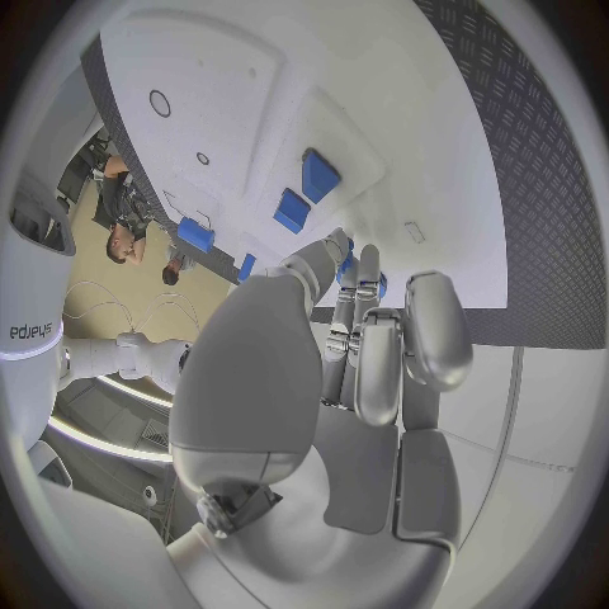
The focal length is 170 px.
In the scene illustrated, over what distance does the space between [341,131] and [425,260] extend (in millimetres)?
105

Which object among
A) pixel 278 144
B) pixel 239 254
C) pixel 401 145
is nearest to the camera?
pixel 401 145

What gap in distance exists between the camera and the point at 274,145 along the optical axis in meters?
0.087

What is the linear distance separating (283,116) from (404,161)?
66 millimetres

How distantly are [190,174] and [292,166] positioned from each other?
4.73 inches

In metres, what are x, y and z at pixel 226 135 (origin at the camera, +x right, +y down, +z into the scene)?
(-0.052, -0.088, 0.082)

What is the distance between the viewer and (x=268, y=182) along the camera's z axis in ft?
0.365

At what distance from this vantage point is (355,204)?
0.356ft

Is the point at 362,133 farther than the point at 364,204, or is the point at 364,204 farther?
the point at 364,204

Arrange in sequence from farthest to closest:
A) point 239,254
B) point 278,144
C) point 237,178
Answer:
point 239,254, point 237,178, point 278,144

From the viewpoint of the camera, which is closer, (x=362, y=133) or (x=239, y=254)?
(x=362, y=133)

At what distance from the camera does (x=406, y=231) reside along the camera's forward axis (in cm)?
10.8

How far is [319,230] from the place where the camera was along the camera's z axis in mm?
152

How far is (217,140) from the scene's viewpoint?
8.7 cm

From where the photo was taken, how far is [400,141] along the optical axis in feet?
0.200

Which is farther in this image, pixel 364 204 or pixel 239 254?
pixel 239 254

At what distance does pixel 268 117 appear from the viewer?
70mm

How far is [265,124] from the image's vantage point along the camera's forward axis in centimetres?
7.5

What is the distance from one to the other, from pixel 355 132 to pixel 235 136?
0.073m

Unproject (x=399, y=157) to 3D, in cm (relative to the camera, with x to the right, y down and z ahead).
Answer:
(4.7, -6.1, 6.8)

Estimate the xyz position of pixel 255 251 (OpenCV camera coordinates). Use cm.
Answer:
(-7.2, -6.1, 22.9)

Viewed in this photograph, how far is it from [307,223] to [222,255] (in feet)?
1.032

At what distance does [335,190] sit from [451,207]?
0.238ft
